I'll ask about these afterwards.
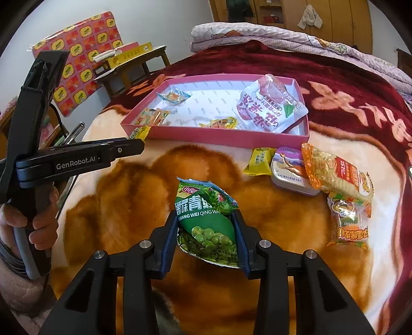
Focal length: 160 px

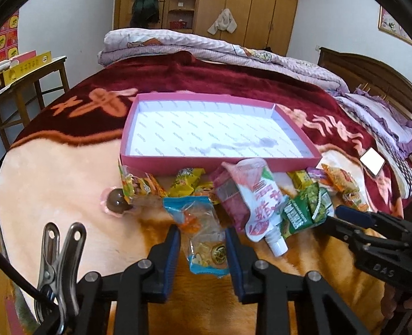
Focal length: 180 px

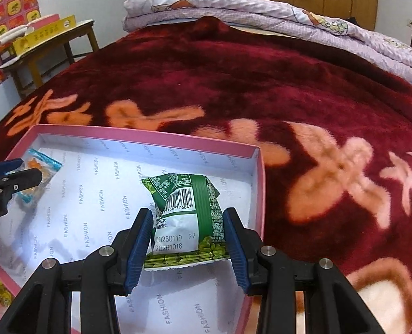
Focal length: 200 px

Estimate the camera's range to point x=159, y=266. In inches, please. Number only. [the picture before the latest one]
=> 2.9
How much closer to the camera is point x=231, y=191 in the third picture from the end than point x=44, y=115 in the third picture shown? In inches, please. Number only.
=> 3.1
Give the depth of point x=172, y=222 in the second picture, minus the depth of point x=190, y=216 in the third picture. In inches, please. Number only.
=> 2.1
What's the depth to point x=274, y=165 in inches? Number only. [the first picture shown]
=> 5.8
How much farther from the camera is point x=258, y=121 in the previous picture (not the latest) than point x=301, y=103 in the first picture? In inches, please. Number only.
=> 7.4
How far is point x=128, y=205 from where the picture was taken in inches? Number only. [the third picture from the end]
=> 6.6
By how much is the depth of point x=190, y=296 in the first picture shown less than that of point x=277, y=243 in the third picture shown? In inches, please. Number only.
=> 1.6
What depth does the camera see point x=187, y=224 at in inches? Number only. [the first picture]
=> 3.8
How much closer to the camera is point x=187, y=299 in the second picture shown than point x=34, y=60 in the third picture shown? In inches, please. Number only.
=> 21.0
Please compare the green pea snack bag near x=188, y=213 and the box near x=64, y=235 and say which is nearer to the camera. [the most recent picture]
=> green pea snack bag
